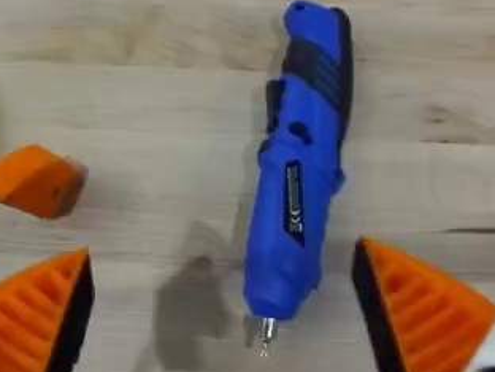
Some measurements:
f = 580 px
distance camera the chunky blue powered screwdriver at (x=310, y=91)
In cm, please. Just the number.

36.2

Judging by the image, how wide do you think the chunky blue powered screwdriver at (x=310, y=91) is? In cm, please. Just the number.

5.1

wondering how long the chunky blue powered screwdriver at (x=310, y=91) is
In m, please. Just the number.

0.201

